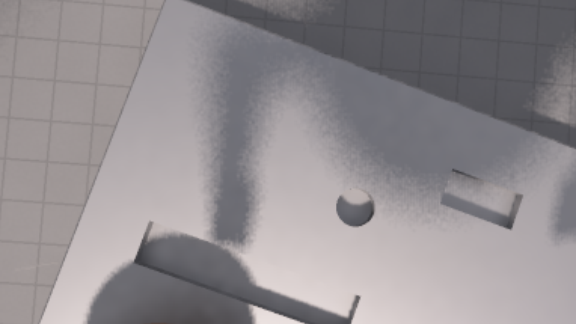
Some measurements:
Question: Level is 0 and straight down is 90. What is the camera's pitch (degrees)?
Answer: 86

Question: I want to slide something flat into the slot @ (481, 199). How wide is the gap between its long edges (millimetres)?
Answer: 8

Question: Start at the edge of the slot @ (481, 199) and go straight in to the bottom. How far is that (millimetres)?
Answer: 4

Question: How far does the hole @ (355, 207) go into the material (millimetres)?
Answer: 7

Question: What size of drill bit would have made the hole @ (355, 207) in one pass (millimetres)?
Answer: 8

